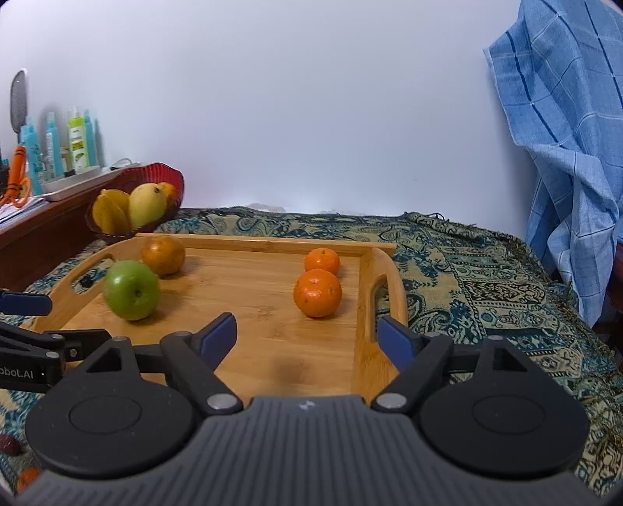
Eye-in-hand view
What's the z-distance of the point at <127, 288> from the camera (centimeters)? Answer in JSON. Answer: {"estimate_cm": 22.2}
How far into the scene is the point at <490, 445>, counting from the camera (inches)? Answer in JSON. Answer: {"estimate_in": 1.5}
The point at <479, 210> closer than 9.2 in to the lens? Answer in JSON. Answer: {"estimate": false}
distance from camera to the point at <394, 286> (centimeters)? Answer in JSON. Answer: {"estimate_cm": 23.6}
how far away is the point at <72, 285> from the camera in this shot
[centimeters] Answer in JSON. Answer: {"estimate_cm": 26.1}
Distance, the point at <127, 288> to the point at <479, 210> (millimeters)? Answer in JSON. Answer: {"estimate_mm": 664}
